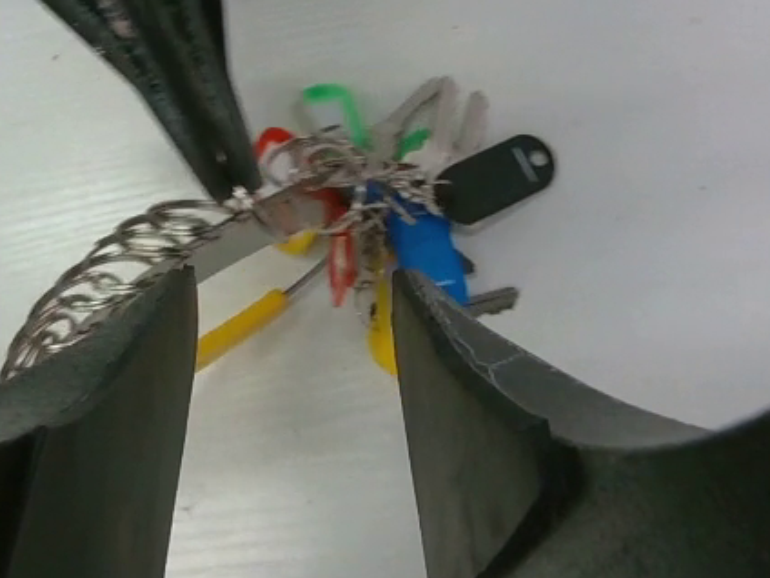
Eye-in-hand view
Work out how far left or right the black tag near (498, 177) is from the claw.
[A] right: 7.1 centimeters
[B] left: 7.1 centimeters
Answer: A
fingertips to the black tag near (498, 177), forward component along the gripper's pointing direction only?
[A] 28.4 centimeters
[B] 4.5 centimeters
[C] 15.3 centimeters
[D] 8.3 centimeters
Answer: D
